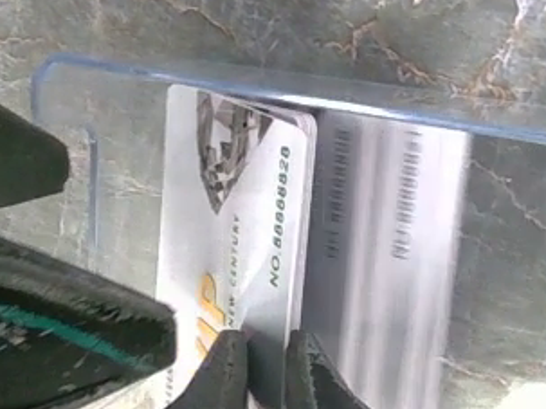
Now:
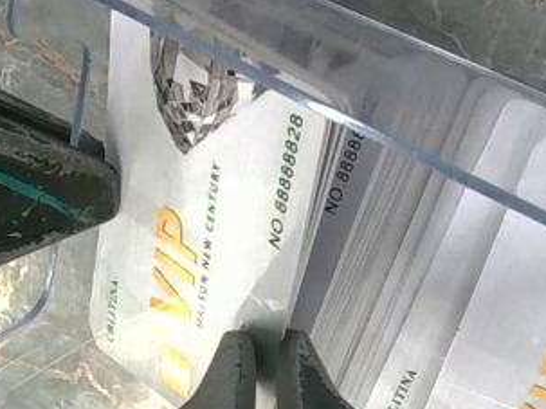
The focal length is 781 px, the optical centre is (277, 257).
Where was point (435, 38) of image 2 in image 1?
hidden
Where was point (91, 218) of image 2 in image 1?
moved
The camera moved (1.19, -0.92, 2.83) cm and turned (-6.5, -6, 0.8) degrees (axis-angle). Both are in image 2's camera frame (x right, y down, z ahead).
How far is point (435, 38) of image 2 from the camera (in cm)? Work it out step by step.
In image 1: hidden, so can't triangulate
Depth ~ 15.6 cm
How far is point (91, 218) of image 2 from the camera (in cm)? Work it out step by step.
In image 1: it moved, so can't triangulate
Depth ~ 16.0 cm
